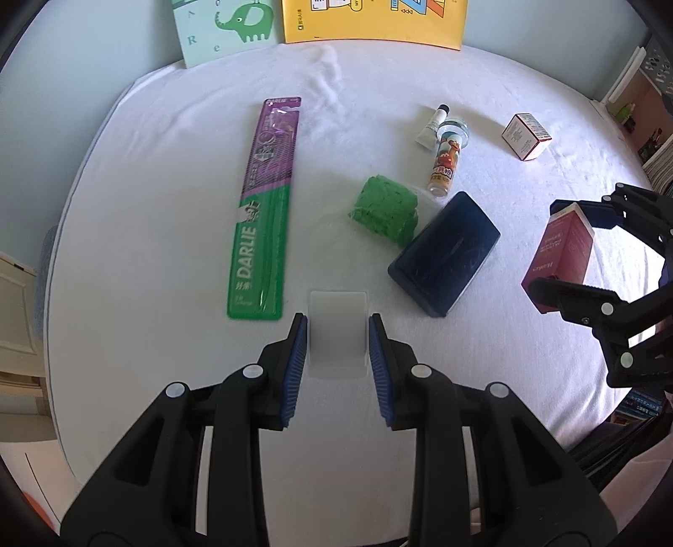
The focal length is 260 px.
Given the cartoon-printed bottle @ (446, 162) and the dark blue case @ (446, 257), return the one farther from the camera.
The cartoon-printed bottle.
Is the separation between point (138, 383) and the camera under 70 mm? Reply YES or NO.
NO.
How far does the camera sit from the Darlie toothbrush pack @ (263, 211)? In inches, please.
7.9 in.
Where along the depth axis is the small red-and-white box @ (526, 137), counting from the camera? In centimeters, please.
21.2 cm.
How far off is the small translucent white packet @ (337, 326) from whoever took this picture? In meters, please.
0.125 m.
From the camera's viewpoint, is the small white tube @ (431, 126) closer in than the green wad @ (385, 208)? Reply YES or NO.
NO.
